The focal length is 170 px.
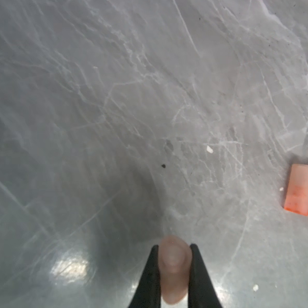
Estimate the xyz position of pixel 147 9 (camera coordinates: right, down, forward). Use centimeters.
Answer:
(-0.3, -9.6, 12.5)

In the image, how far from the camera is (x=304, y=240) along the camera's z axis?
5.00 inches

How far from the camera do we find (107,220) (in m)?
0.11

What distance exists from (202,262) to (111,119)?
93 mm

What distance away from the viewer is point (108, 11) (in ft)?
0.40

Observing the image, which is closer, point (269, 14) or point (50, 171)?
point (50, 171)

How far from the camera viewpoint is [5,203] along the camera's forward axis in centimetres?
10.9

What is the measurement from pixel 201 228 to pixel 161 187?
4.0 centimetres

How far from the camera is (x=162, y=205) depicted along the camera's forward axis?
11.7 cm

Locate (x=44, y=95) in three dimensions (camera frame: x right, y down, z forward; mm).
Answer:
(-64, -32, 114)

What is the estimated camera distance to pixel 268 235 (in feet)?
0.41

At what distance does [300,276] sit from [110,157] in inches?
6.77

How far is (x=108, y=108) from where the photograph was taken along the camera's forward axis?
0.12 m

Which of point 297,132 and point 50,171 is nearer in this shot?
point 50,171

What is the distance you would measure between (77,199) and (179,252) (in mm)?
68

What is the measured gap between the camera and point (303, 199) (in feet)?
0.38

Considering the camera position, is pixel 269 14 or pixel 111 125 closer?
pixel 111 125

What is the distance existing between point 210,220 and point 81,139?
10.0 centimetres

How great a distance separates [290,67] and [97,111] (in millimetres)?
161

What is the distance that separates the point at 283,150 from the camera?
13.0 cm

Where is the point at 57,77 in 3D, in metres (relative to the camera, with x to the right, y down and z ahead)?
(-0.057, -0.044, 0.116)
